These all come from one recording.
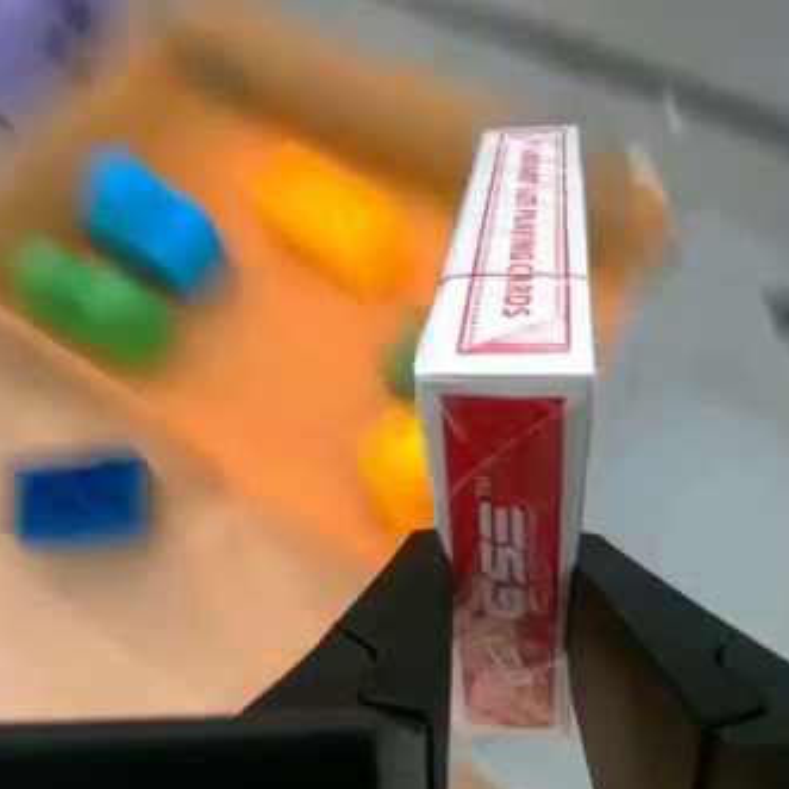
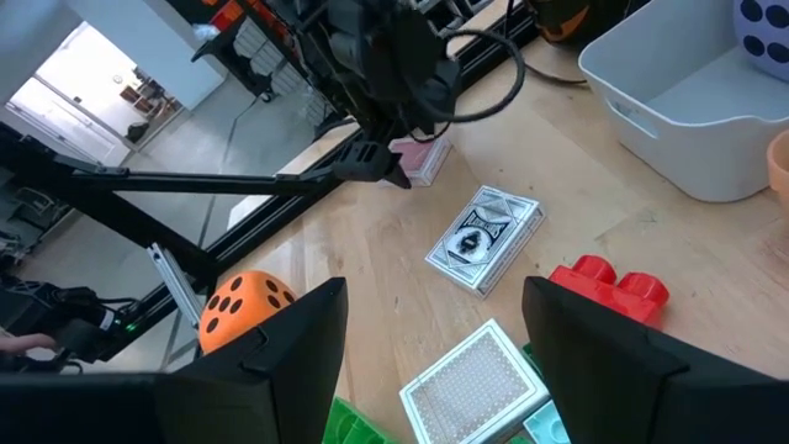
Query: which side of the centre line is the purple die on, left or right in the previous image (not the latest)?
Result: Left
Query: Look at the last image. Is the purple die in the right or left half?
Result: Right
